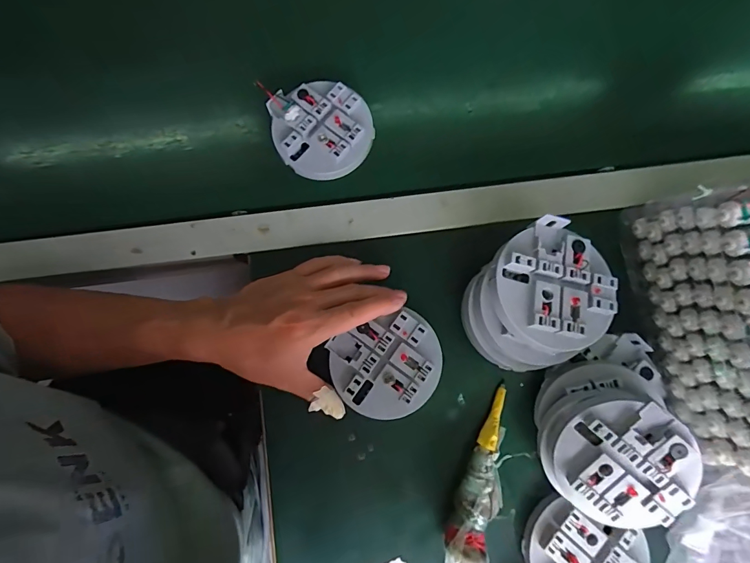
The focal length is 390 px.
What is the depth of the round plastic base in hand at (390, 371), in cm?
35.7
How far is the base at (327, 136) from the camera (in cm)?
39.9
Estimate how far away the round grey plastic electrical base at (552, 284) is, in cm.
31.6
